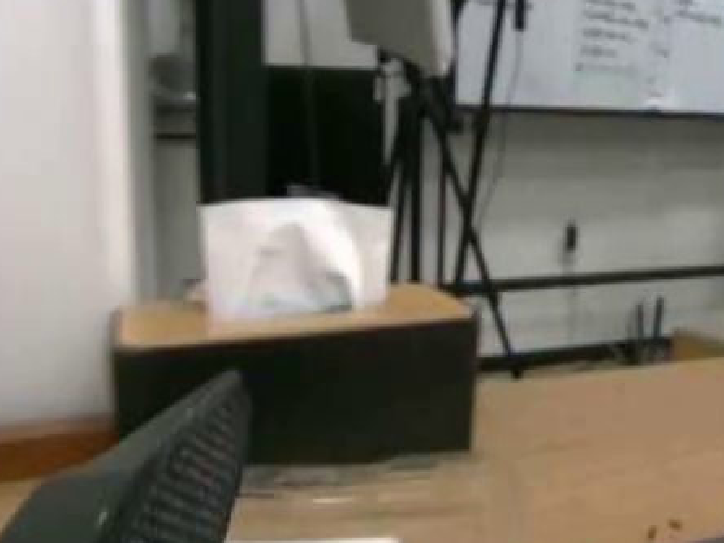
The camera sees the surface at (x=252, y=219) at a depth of 22 in.
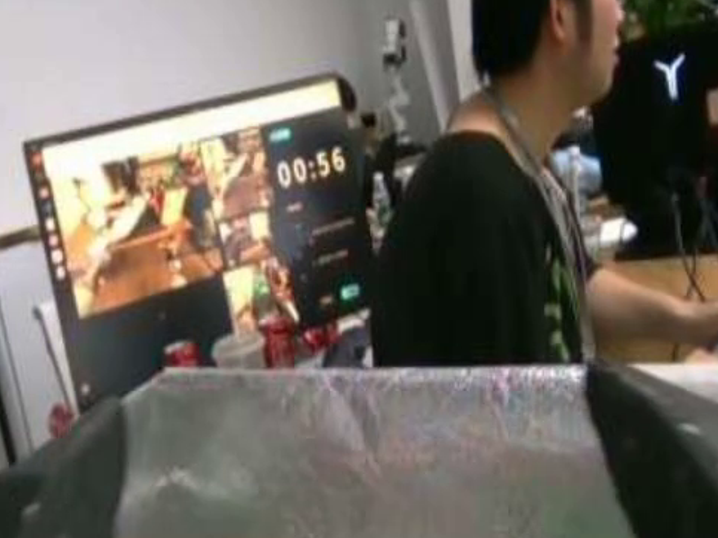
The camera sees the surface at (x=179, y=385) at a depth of 16 in.
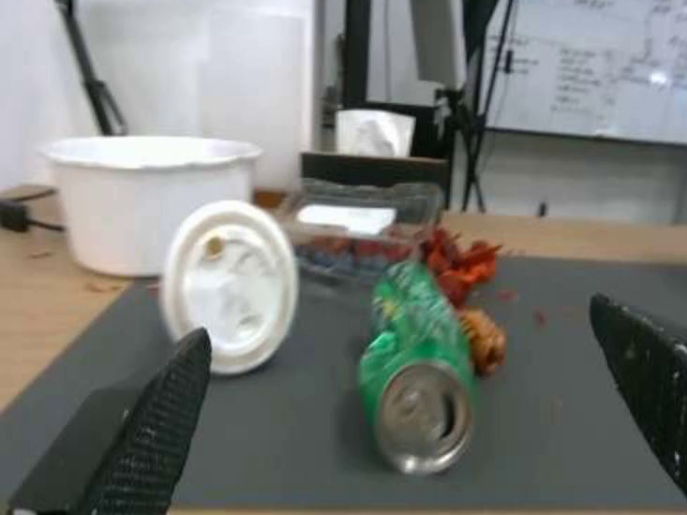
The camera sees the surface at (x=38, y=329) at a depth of 15 in.
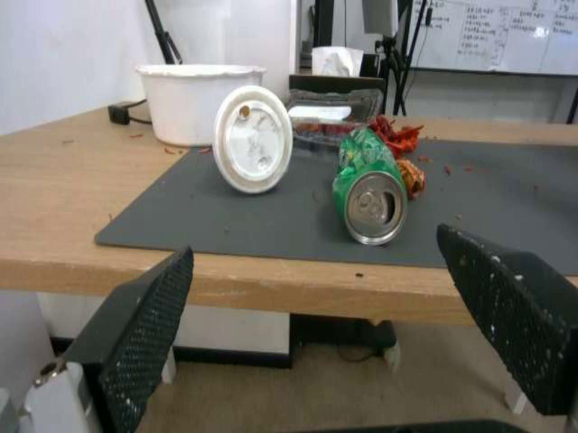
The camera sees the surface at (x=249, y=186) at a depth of 13 in.
